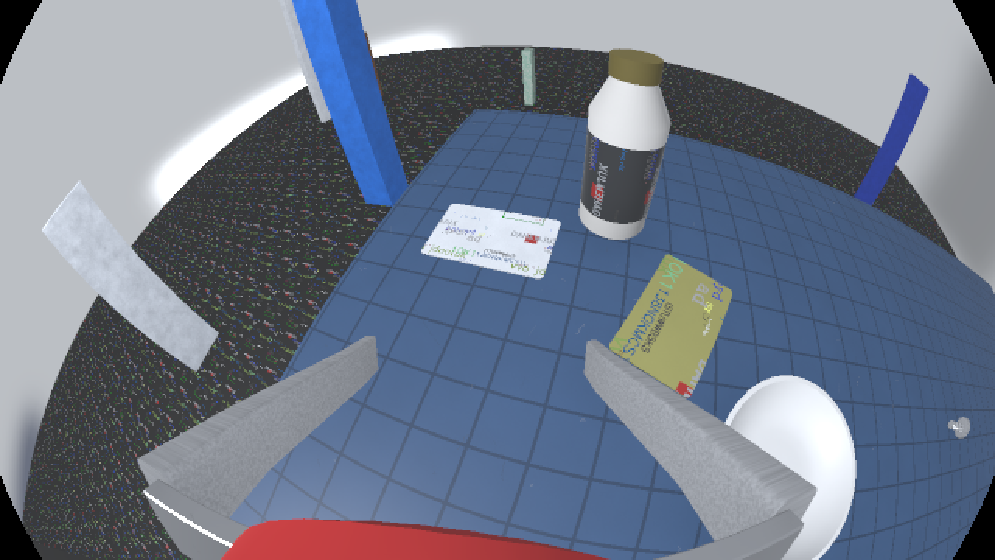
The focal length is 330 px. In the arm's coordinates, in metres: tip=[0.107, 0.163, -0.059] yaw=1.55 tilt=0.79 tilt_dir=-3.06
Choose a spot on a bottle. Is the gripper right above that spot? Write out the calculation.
Bottle: pixel (624, 145)
Going straight down, the gripper lands at: (483, 371)
Error right in the picture ≈ 0.081 m
Error up in the picture ≈ 0.092 m
Picture right, in the arm's axes = (cos(yaw), sin(yaw)) = (cos(1.55), sin(1.55)) = (0.021, 1.000)
Picture up, in the arm's axes = (-sin(yaw), cos(yaw)) = (-1.000, 0.021)
Move = error right · picture right + error up · picture up = 0.081 · (0.021, 1.000) + 0.092 · (-1.000, 0.021) = (-0.090, 0.083) m
Target = tip + move = (0.107, 0.163) + (-0.090, 0.083) = (0.017, 0.246) m
Distance to move = √((-0.090)² + 0.083²) = 0.122 m
Lined up (within 0.02 m)? 0.122 ≥ 0.02, so no
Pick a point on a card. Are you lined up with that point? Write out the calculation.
Card: pixel (495, 240)
Going straight down, the gripper lands at: (483, 371)
Error right in the picture ≈ 0.005 m
Error up in the picture ≈ 0.093 m
Picture right, in the arm's axes = (cos(yaw), sin(yaw)) = (cos(1.55), sin(1.55)) = (0.021, 1.000)
Picture up, in the arm's axes = (-sin(yaw), cos(yaw)) = (-1.000, 0.021)
Move = error right · picture right + error up · picture up = 0.005 · (0.021, 1.000) + 0.093 · (-1.000, 0.021) = (-0.093, 0.007) m
Target = tip + move = (0.107, 0.163) + (-0.093, 0.007) = (0.014, 0.170) m
Distance to move = √((-0.093)² + 0.007²) = 0.093 m
Lined up (within 0.02 m)? 0.093 ≥ 0.02, so no
